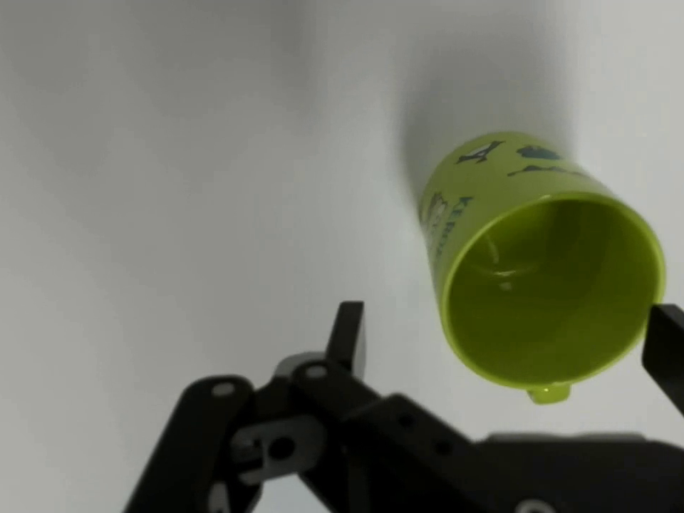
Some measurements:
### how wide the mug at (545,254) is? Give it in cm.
8 centimeters

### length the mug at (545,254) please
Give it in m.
0.12 meters

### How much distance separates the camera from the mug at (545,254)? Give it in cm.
28 centimeters

